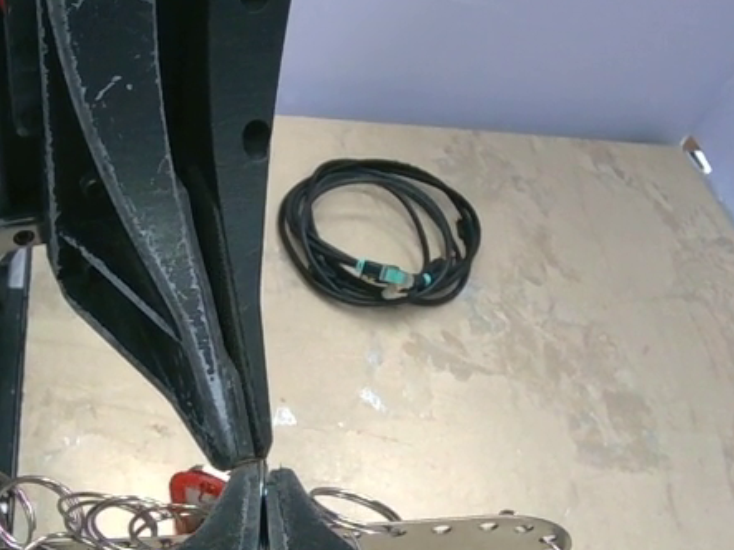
What's nearer the camera in this picture, the spot at 330,413 or the spot at 345,194? Answer in JSON. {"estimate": "spot at 330,413"}
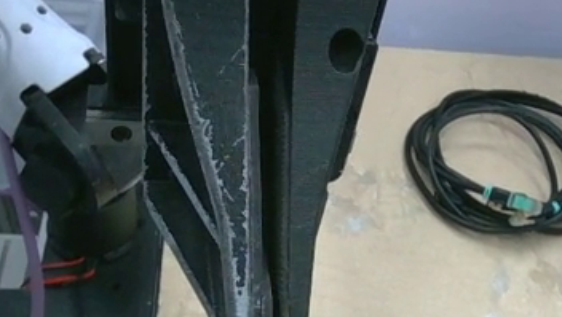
What's nearer the camera in this picture, the spot at 45,183 or the spot at 398,131? Answer in JSON. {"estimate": "spot at 45,183"}
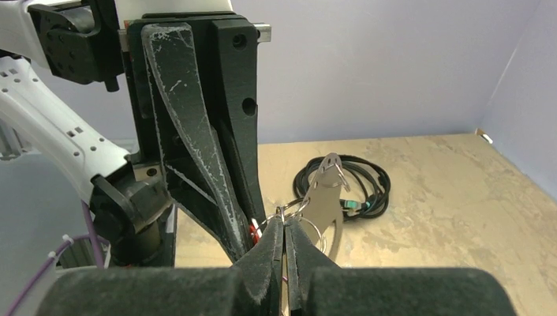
What's nearer the camera in this picture, the spot at 46,122 or the spot at 423,258? Answer in JSON. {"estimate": "spot at 46,122"}
